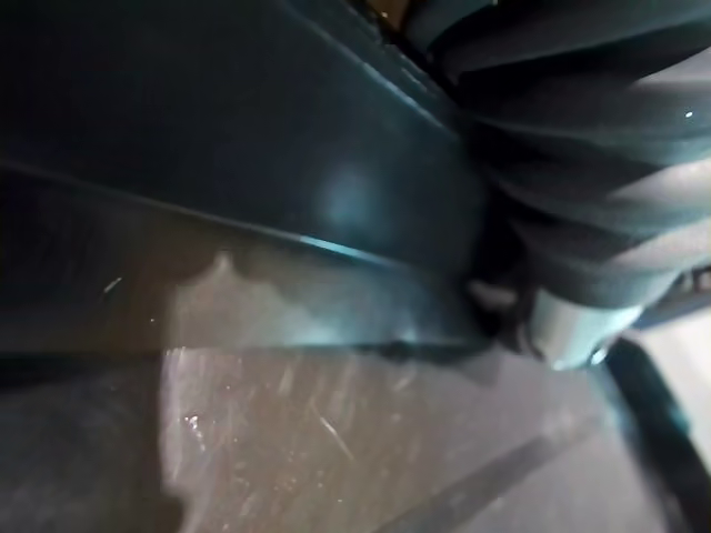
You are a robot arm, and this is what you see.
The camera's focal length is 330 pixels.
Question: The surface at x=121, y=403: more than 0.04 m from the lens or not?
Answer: Yes.

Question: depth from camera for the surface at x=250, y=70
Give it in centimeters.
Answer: 8.3 cm.

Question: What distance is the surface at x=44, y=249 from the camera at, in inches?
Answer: 2.6 in.

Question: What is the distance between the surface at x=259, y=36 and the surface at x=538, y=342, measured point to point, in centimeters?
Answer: 12.4 cm.

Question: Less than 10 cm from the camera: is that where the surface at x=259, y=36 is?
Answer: Yes.

